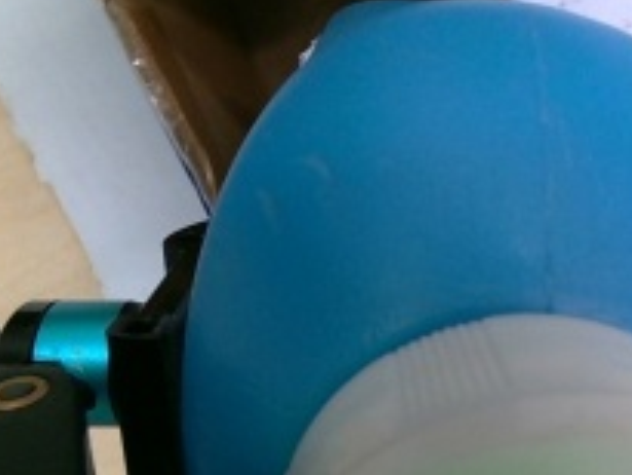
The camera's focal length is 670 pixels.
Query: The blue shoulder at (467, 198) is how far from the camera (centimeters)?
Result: About 8.0 cm.
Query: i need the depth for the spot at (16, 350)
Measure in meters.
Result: About 0.100 m.
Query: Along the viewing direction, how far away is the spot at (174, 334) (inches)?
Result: About 3.9 in.
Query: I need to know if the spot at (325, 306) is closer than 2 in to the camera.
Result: No.
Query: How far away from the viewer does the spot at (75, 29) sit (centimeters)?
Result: About 34.5 cm.
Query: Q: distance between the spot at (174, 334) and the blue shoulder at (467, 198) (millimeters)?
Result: About 47 mm.
